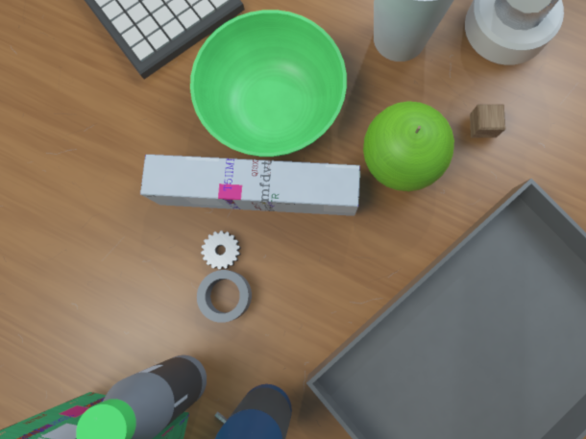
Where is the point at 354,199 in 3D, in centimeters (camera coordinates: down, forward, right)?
(-1.8, 36.7, 5.5)

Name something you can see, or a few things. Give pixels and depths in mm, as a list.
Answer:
- bottle [141,406]: 279 mm

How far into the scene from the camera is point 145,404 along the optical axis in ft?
0.925

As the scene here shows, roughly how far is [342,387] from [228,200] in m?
0.199

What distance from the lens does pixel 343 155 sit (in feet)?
1.390

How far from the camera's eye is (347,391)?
382 mm

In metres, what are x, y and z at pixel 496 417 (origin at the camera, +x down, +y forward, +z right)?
(0.178, 0.369, 0.183)

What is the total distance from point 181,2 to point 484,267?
0.405m

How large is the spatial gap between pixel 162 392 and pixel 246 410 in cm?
6.0

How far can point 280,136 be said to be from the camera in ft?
1.398

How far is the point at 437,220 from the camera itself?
406mm

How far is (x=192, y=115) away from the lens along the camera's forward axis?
1.451ft

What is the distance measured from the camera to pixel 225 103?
428 millimetres

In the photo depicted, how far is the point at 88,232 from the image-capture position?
42.9 cm
